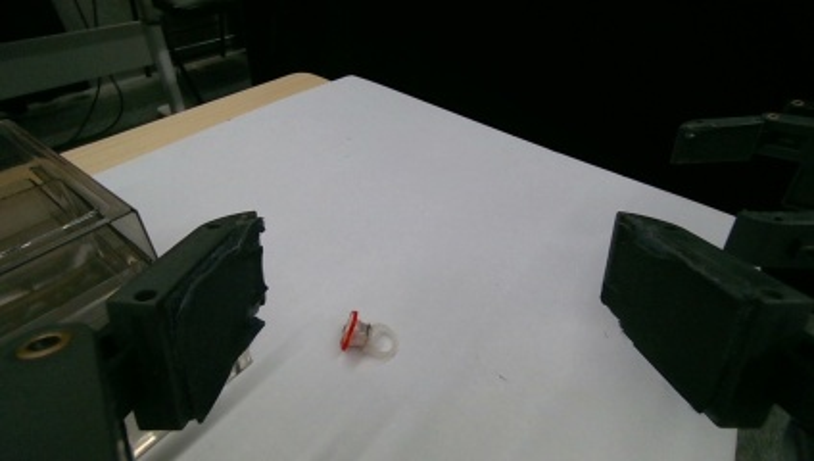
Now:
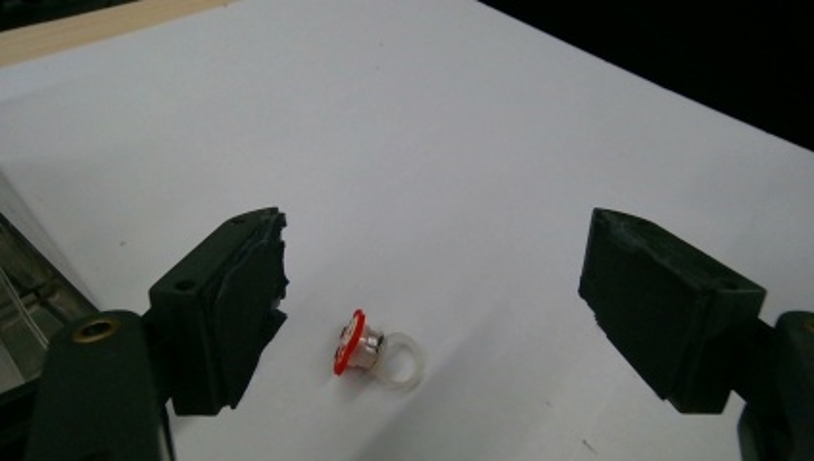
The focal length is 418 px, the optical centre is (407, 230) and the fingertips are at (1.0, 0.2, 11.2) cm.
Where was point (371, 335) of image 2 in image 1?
[362, 325]
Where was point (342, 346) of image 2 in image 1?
[344, 333]
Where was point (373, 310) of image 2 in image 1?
[366, 311]
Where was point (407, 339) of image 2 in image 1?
[387, 328]
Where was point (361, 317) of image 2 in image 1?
[355, 315]
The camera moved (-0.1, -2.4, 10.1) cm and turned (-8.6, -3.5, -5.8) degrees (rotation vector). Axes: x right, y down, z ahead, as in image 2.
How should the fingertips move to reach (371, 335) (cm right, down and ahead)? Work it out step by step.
Same point in image 1: (362, 325)
Lens distortion: small
Without the rotation = (362, 325) rotated by (8.6, 3.5, 5.8) degrees = (382, 257)
Parallax in y = 257 − 335 = -78 px
Pixels from centre = 257 − 230 = 27 px
Depth = (focal length × move down − pixels from centre × move ahead) ÷ parallax = (418 × (-2.4) − 27 × 10.1) ÷ (-78) = (-1003.2 − 272.7) ÷ (-78) = -1275.9 ÷ (-78) = 16.4 cm
Right of the camera = (x − centre x) × depth ÷ focal length = (371 − 407) × 16.4 ÷ 418 = -1.4 cm
Down from the camera = (y − centre y) × depth ÷ focal length = (335 − 230) × 16.4 ÷ 418 = 4.1 cm
From the fingertips = (right, down, depth) − fingertips = (-1.4, 4.1, 16.4) − (1.0, 0.2, 11.2) = (-2.4, 3.9, 5.2) cm
Between the fingers? no
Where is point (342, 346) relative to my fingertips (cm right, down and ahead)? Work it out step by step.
Same point in image 1: (344, 333)
Lens distortion: small
Without the rotation = (344, 333) rotated by (8.6, 3.5, 5.8) degrees = (364, 263)
Parallax in y = 263 − 346 = -83 px
Pixels from centre = 263 − 230 = 33 px
Depth = (focal length × move down − pixels from centre × move ahead) ÷ parallax = (418 × (-2.4) − 33 × 10.1) ÷ (-83) = (-1003.2 − 333.3) ÷ (-83) = -1336.5 ÷ (-83) = 16.1 cm
Right of the camera = (x − centre x) × depth ÷ focal length = (342 − 407) × 16.1 ÷ 418 = -2.5 cm
Down from the camera = (y − centre y) × depth ÷ focal length = (346 − 230) × 16.1 ÷ 418 = 4.5 cm
From the fingertips = (right, down, depth) − fingertips = (-2.5, 4.5, 16.1) − (1.0, 0.2, 11.2) = (-3.5, 4.3, 4.9) cm
Between the fingers? no
